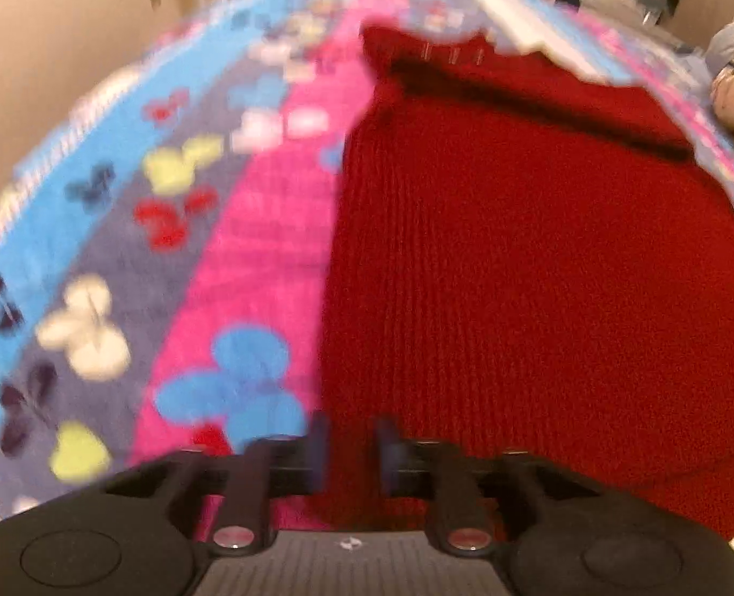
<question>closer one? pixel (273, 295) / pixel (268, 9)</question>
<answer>pixel (273, 295)</answer>
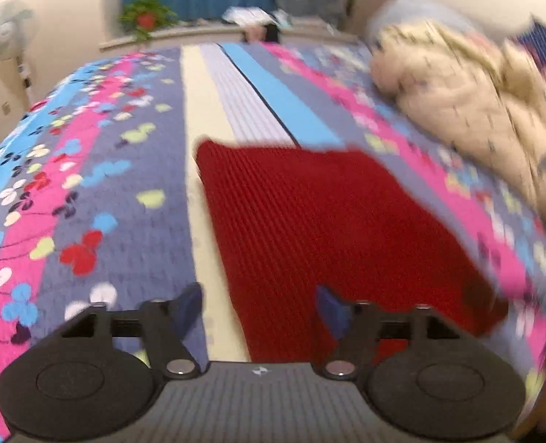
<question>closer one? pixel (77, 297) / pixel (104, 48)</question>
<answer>pixel (77, 297)</answer>
